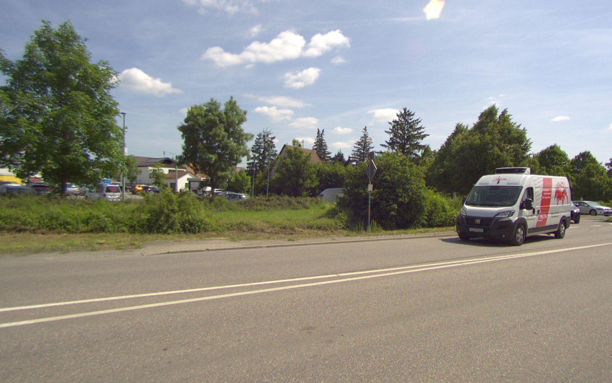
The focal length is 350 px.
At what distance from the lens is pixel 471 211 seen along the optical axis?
12670mm

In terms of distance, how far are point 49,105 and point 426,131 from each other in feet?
191

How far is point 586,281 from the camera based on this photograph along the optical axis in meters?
6.32

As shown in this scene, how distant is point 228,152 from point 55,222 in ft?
46.0

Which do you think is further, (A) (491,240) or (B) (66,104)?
(B) (66,104)

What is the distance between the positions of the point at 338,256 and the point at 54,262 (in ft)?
19.7

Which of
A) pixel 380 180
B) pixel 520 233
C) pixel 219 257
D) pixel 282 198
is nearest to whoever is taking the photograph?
pixel 219 257

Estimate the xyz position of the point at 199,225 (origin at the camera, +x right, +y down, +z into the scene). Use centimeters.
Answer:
(-454, 140, 1501)

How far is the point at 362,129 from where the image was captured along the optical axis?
72.1 metres

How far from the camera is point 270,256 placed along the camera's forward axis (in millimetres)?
8376

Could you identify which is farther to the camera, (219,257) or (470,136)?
(470,136)

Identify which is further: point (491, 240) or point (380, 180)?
point (380, 180)

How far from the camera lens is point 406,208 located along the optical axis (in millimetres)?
20261

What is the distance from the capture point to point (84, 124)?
1959cm

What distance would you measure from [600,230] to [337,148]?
192 feet

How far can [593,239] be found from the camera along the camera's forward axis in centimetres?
1234

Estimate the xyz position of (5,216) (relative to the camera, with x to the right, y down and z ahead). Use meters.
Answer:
(-10.39, 0.84, 12.24)

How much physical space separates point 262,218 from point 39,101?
1196 cm

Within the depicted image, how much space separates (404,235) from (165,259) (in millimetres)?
8574

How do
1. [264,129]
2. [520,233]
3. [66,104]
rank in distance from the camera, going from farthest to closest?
[264,129], [66,104], [520,233]

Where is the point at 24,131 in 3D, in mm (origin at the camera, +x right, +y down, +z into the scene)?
(-13014, -2669, 16423)

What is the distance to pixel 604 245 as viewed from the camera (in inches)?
436

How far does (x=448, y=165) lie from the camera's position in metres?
33.7
